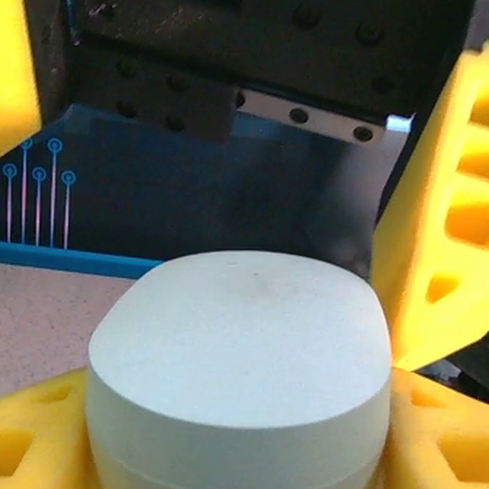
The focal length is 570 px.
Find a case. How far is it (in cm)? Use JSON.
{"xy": [240, 377], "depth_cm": 6.3}
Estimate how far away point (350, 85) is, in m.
0.152
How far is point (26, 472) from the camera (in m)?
0.061
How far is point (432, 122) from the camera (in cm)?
11.3
